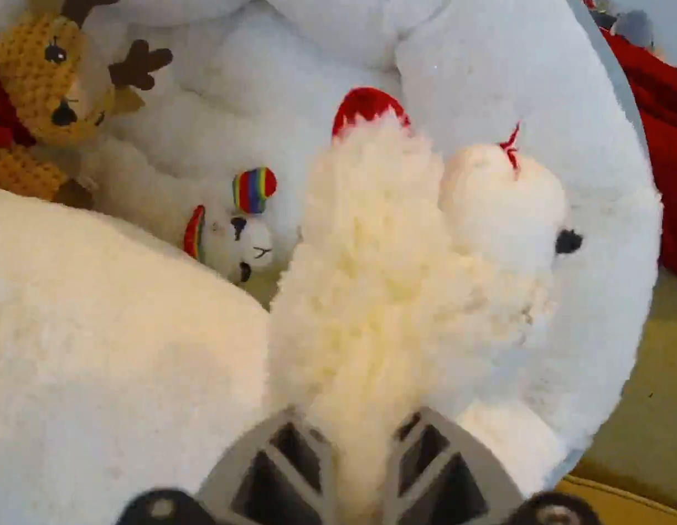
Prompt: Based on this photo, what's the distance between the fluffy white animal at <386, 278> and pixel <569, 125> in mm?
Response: approx. 197 mm

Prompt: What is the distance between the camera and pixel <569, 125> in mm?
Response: approx. 264 mm

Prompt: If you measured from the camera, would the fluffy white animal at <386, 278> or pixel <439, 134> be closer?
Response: the fluffy white animal at <386, 278>

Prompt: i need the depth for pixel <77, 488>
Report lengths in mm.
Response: approx. 171 mm

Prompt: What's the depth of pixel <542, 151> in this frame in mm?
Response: approx. 274 mm

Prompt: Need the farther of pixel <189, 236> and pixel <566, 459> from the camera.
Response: pixel <189, 236>

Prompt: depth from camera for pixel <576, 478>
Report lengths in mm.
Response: approx. 433 mm

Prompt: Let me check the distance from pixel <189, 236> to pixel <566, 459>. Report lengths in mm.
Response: approx. 264 mm

